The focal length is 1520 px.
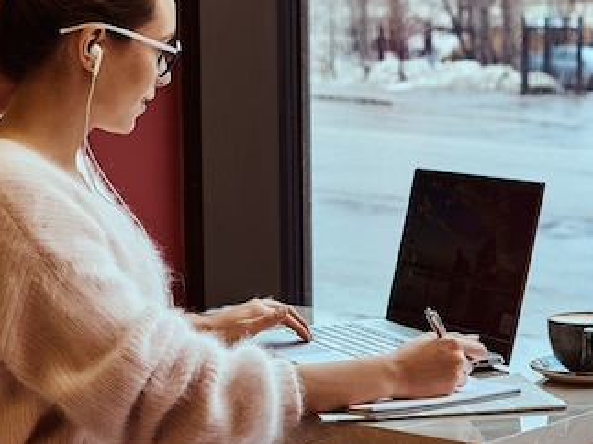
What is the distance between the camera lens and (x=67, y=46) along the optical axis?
5.75ft

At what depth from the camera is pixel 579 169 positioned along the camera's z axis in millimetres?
2396

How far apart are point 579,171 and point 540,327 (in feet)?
0.87

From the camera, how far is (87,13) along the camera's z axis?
1.74 meters

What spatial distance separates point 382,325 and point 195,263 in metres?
0.74

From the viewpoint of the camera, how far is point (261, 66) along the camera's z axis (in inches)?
107

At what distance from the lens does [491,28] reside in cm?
248

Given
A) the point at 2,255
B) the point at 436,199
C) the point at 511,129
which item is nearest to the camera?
the point at 2,255

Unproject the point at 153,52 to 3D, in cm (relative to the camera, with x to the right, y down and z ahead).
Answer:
(-17, -20, 179)

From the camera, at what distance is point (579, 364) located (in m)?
1.87

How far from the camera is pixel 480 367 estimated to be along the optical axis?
6.30ft

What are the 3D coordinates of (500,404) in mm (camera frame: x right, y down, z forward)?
(233, 209, 1737)

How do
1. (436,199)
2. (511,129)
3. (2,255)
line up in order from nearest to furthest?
(2,255), (436,199), (511,129)

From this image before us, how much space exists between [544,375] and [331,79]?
3.10 feet

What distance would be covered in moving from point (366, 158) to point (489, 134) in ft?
0.86

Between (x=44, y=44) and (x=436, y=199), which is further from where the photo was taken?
(x=436, y=199)

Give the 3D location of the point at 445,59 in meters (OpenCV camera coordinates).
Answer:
(0.25, -0.27, 2.54)

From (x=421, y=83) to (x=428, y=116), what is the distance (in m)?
0.06

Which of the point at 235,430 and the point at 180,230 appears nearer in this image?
the point at 235,430

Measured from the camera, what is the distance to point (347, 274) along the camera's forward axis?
2721 millimetres

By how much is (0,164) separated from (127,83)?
209 mm

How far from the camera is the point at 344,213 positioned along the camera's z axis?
107 inches
